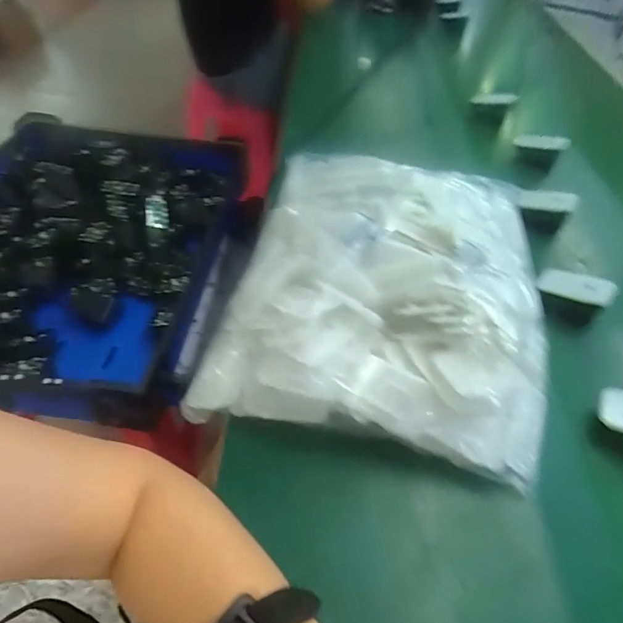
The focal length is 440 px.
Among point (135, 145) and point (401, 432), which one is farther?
point (135, 145)

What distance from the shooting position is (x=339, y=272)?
0.35m

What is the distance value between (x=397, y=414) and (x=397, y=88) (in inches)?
40.78

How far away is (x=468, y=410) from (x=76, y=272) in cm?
60.3

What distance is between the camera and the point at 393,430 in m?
0.33

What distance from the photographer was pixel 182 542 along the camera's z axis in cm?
24.9

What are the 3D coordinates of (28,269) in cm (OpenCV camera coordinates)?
(-42.3, -6.3, 65.8)

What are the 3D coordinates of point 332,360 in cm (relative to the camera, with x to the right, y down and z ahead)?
(1.6, 3.7, 33.4)

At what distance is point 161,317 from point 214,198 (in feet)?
0.89

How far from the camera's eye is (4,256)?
65.7 cm

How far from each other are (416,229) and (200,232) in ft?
1.49

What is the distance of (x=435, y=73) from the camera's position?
1.08m

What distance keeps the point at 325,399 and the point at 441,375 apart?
0.09m

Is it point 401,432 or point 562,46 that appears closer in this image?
point 401,432

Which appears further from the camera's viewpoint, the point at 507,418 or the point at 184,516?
the point at 507,418

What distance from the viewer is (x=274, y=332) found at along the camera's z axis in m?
0.35

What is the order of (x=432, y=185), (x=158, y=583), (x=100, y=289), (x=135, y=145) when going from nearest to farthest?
(x=158, y=583) < (x=432, y=185) < (x=100, y=289) < (x=135, y=145)

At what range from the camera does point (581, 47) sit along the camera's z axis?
1052 millimetres

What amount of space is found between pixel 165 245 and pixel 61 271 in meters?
0.16

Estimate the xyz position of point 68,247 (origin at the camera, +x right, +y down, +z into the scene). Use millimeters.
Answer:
(-373, -98, 674)

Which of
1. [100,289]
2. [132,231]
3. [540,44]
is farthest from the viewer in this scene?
[540,44]

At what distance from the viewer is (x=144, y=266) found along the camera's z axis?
68.6 cm

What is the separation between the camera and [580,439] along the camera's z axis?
392 mm
